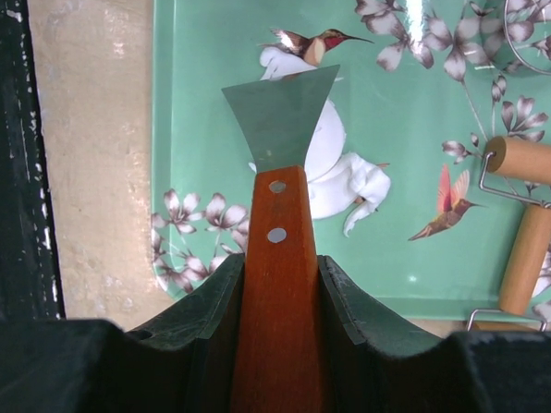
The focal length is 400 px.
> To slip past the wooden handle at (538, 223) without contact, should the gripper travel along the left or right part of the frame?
left
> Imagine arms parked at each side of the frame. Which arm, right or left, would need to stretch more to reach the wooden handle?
left
